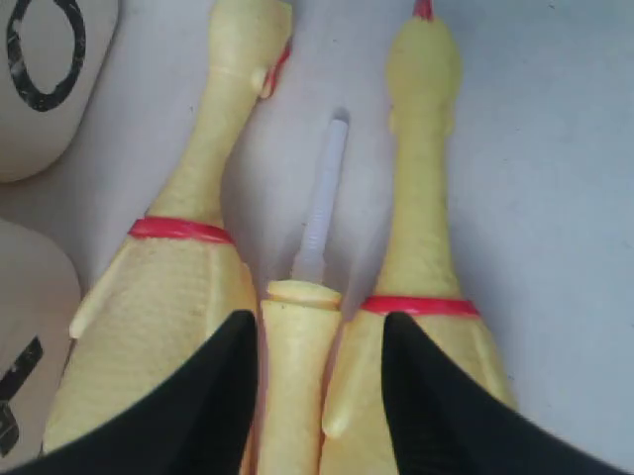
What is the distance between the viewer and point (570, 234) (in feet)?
0.841

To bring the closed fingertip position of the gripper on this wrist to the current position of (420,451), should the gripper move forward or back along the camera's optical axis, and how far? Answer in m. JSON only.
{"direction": "back", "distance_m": 0.035}

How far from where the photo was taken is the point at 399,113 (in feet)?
0.825

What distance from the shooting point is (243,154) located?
0.289 metres

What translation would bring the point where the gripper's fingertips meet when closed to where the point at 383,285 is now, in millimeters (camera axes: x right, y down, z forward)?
(29, 0, 100)

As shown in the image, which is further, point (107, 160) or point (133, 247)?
point (107, 160)

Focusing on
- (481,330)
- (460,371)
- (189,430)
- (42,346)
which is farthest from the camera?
(42,346)

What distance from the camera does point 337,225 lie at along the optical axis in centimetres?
27.2

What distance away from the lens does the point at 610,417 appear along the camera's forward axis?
23.4 centimetres

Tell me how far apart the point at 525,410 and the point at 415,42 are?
192 mm

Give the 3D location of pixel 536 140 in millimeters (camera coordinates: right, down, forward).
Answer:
(121, -41, 270)

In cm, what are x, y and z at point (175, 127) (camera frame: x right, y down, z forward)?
(-8.6, -5.4, 30.0)

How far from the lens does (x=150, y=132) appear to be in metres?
0.302

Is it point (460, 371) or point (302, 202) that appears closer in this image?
point (460, 371)

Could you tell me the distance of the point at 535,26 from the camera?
0.940 feet

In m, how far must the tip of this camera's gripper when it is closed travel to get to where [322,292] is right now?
0.114

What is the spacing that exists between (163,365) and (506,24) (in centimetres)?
26.2

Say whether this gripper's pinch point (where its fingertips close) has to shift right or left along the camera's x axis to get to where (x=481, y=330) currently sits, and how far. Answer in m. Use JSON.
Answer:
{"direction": "right", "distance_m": 0.067}

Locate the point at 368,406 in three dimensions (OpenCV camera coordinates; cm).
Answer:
(2.1, 7.6, 19.6)

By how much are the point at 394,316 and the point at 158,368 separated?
13.1cm

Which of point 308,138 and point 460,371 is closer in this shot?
point 460,371

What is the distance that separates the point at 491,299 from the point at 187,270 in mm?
154

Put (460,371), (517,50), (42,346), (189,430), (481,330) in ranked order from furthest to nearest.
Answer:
(517,50) → (42,346) → (481,330) → (460,371) → (189,430)

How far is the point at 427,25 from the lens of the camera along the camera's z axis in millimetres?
257

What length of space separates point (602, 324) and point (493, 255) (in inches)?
2.36

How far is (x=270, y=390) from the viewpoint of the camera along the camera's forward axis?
22.1cm

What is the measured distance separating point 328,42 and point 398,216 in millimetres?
131
